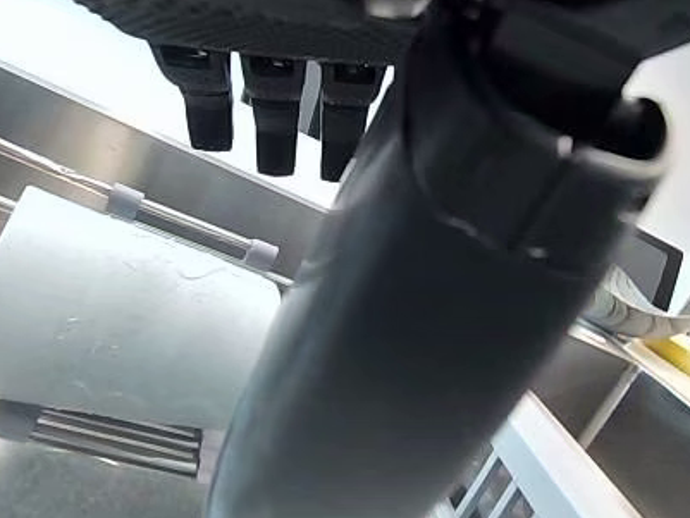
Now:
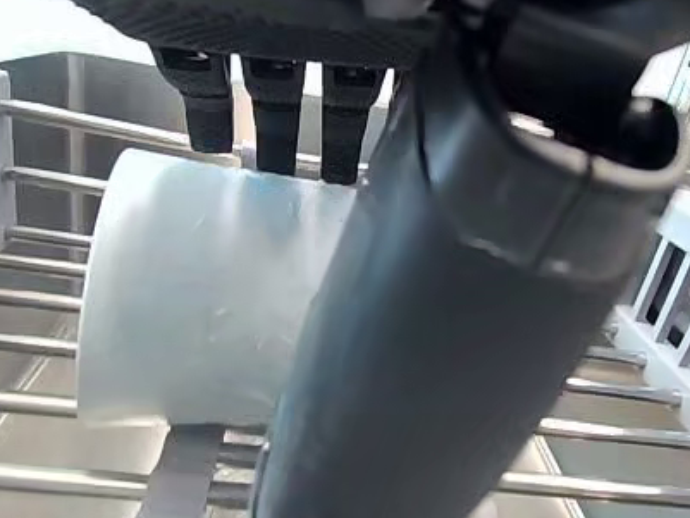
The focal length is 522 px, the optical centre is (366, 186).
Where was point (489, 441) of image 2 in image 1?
on the gripper
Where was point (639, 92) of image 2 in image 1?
on the gripper
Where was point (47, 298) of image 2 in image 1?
out of view
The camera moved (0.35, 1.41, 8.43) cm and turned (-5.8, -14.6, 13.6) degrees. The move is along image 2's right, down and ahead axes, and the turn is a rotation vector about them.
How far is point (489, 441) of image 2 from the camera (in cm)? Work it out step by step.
Same point in image 1: it moves with the camera, so can't triangulate
Depth by eye ≈ 6.8 cm
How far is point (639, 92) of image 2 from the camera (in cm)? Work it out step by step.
Same point in image 1: it moves with the camera, so can't triangulate
Depth by eye ≈ 5.6 cm
